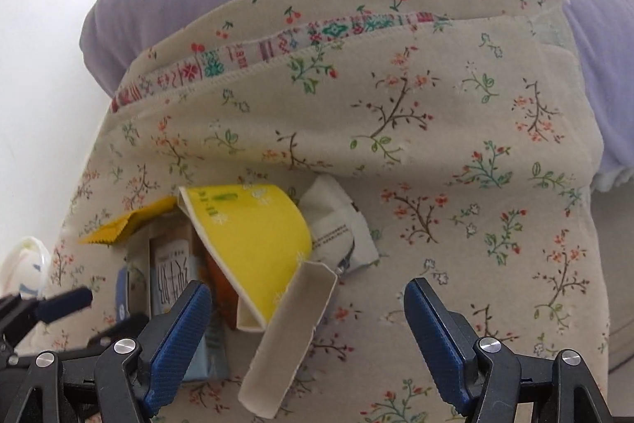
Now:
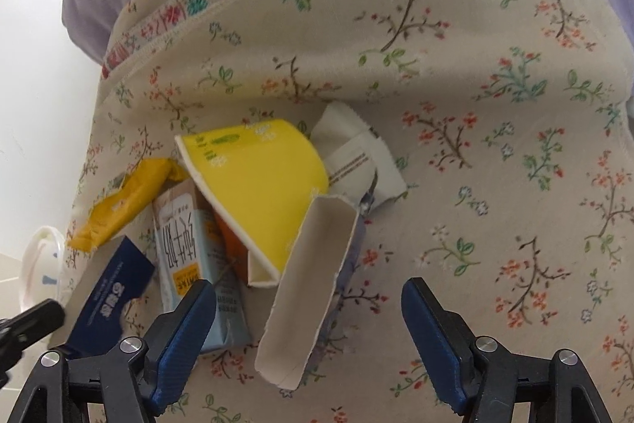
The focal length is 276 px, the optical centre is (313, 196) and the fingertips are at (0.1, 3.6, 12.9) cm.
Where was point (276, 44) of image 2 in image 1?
[280, 118]
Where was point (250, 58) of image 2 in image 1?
[255, 127]
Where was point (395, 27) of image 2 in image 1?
[386, 117]
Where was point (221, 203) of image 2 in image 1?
[218, 253]
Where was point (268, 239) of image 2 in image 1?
[258, 290]
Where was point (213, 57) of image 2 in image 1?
[222, 119]
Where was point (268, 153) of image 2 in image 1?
[263, 217]
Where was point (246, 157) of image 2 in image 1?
[244, 218]
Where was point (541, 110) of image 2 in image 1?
[506, 194]
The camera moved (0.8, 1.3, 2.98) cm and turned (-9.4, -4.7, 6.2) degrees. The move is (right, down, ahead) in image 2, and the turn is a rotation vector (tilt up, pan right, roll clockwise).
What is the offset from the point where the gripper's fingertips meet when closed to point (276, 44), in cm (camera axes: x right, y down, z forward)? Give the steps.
Same point in image 1: (280, 118)
Lens distortion: too large to triangulate
Depth by eye ≈ 16.5 cm
Right of the camera ≈ -2.5 cm
Down from the camera ≈ -10.2 cm
From the fingertips = (right, down, depth) − fingertips = (-2.5, -10.2, 16.5) − (0.1, 3.6, 12.9) = (-2.6, -13.8, 3.6) cm
If I closed now, would that point be between the fingertips? no
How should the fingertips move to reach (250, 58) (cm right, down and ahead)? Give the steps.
Same point in image 1: (255, 127)
Lens distortion: too large to triangulate
Depth by eye ≈ 17.4 cm
Right of the camera ≈ -4.4 cm
Down from the camera ≈ -9.7 cm
From the fingertips = (right, down, depth) − fingertips = (-4.4, -9.7, 17.4) − (0.1, 3.6, 12.9) = (-4.5, -13.3, 4.5) cm
If I closed now, would that point be between the fingertips? no
